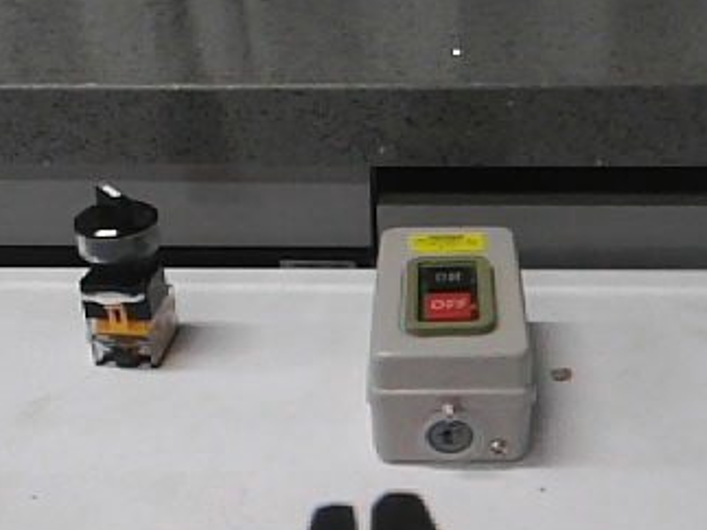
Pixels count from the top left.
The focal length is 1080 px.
- Point (679, 14) and point (384, 268): distance? (in inches) No need to be exact.
- 9 inches
- Estimate the camera's range to point (609, 38). (in inches) No need to be exact.
- 21 inches
- Need depth of point (679, 14) from the camera. (in inches) No need to be exact.
- 22 inches
- nearer the camera? point (384, 268) or point (309, 178)
- point (384, 268)
